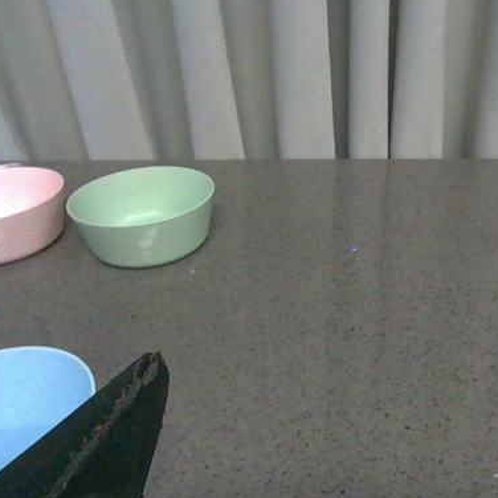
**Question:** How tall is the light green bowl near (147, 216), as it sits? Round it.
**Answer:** 4 cm.

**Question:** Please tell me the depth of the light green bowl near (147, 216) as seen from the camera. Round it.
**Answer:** 49 cm.

